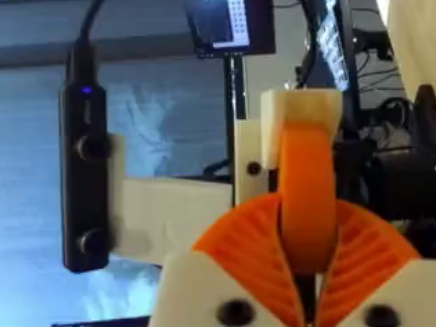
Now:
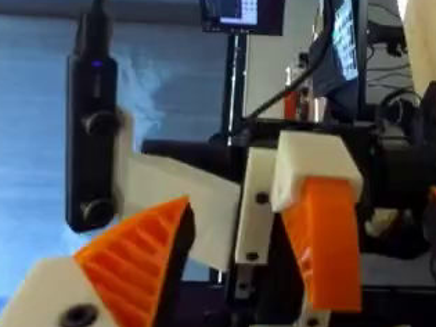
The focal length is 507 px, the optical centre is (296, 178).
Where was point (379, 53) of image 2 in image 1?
[373, 58]
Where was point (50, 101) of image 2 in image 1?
[58, 147]
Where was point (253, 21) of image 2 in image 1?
[245, 42]
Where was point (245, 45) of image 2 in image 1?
[241, 66]
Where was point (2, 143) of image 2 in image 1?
[16, 194]
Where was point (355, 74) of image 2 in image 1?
[347, 84]
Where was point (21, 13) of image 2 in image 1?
[20, 65]
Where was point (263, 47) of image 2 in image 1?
[259, 67]
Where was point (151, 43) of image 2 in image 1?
[149, 77]
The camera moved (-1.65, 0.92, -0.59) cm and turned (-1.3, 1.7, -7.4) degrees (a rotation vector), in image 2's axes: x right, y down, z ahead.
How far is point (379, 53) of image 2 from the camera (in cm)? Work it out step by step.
In image 1: (373, 58)
Lens distortion: small
Without the rotation = (373, 58) rotated by (1.3, -1.7, 7.4) degrees = (374, 56)
Disparity in x = 374 - 379 = -5 px, too small to triangulate
Estimated depth ≈ 94.6 cm
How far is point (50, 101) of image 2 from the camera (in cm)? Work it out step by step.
In image 1: (58, 147)
Lens distortion: small
Without the rotation = (58, 147) rotated by (1.3, -1.7, 7.4) degrees = (46, 103)
Disparity in x = 46 - 50 = -4 px, too small to triangulate
Estimated depth ≈ 225.2 cm
